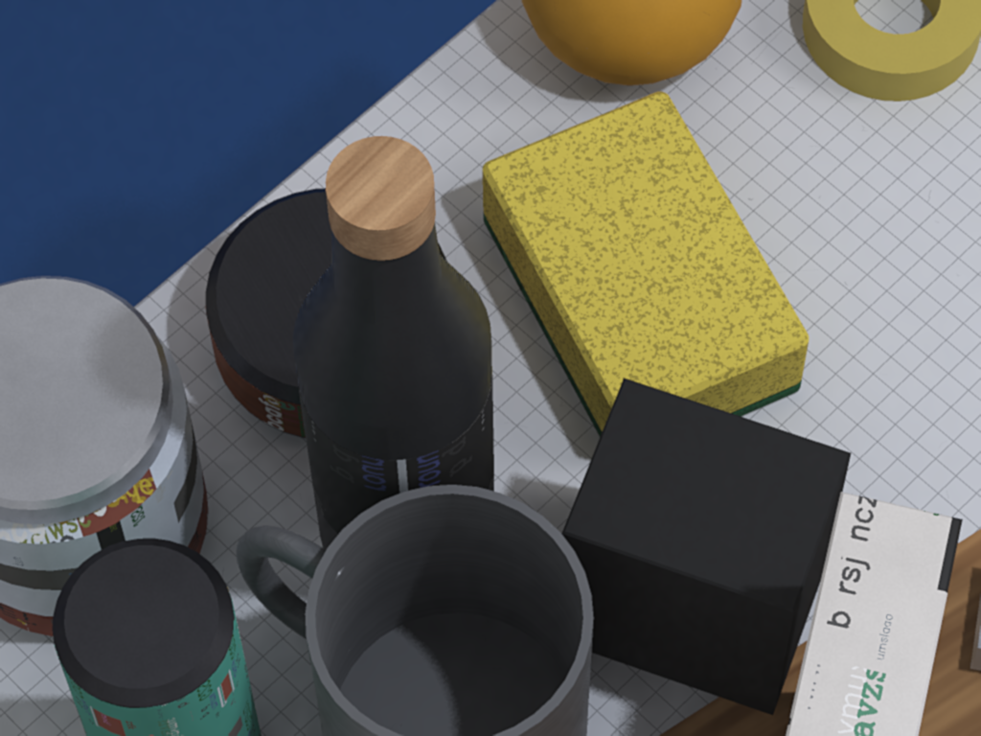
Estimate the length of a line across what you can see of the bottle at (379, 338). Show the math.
True size ~ 5.9 cm
Edge pixels: (294, 350), (489, 323)
Size in the image = sqrt((489 - 294)**2 + (350 - 323)**2) = 197 px
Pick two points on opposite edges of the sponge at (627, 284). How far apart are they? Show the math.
True size ~ 7.9 cm
Edge pixels: (542, 330), (742, 222)
Size in the image = sqrt((742 - 542)**2 + (330 - 222)**2) = 227 px
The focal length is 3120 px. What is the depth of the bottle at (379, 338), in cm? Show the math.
Distance = focal length * true size / size in the image = 3120 * 5.9 / 197 = 93.4 cm
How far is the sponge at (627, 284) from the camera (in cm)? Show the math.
Distance = focal length * true size / size in the image = 3120 * 7.9 / 227 = 108.6 cm
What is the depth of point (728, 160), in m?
1.129
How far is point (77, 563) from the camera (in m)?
0.988
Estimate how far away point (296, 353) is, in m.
0.938
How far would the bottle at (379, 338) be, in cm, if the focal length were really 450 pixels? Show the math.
Distance = focal length * true size / size in the image = 450 * 5.9 / 197 = 13.5 cm
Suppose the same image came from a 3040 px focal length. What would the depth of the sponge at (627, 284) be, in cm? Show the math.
Distance = focal length * true size / size in the image = 3040 * 7.9 / 227 = 105.8 cm
